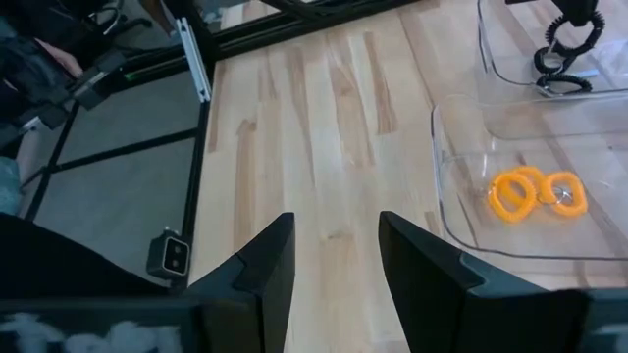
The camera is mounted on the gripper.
Between the spot at pixel column 423, row 327 and the spot at pixel column 573, row 214, the greater distance from the camera belongs to the spot at pixel column 573, row 214.
Between the spot at pixel column 220, row 111 and the spot at pixel column 520, row 115, the greater distance from the camera belongs to the spot at pixel column 220, row 111.
Between the spot at pixel column 544, row 35 and the spot at pixel column 166, row 192, the greater distance from the camera belongs to the spot at pixel column 166, row 192.
A straight line from the spot at pixel column 544, row 35 to the spot at pixel column 573, row 214 would be 0.289 m long.
The spot at pixel column 18, row 203 appears at a camera distance of 1.892 m.
The estimated distance from the spot at pixel column 520, row 115 to the spot at pixel column 423, row 327 is 0.436 m.
